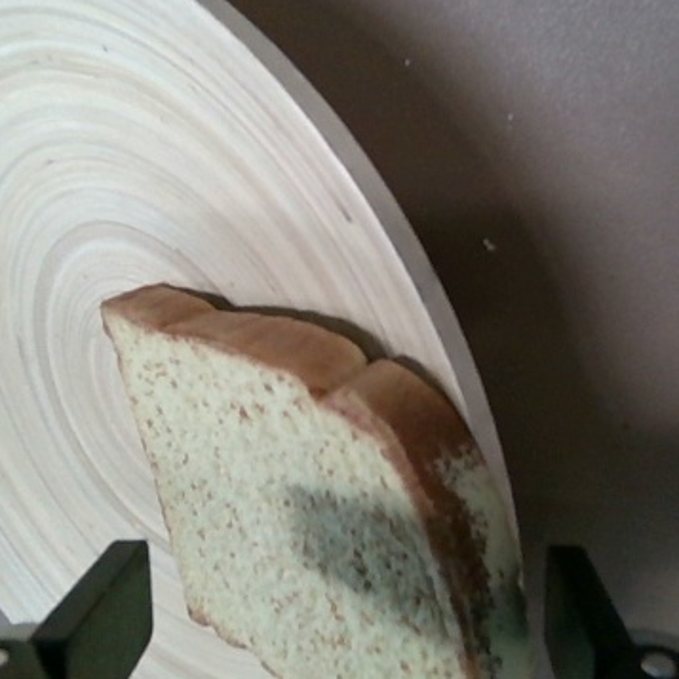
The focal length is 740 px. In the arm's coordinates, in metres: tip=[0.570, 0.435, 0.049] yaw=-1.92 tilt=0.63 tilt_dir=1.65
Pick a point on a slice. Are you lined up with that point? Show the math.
Slice: at (341, 544)
Where the gripper would land, going straight down: (355, 565)
Error right in the image ~ -0.002 m
Error up in the image ~ 0.006 m
Image right, in the arm's axes = (cos(yaw), sin(yaw)) = (cos(-1.92), sin(-1.92)) = (-0.342, -0.940)
Image up, in the arm's axes = (-sin(yaw), cos(yaw)) = (0.940, -0.342)
Move = error right * image right + error up * image up = -0.002 * (-0.342, -0.940) + 0.006 * (0.940, -0.342) = (0.006, 0.000) m
New position = tip + move = (0.570, 0.435) + (0.006, 0.000) = (0.576, 0.435) m
Length of the move = sqrt(0.006**2 + 0.000**2) = 0.006 m
Lined up (within 0.02 m)? 0.006 < 0.02, so yes
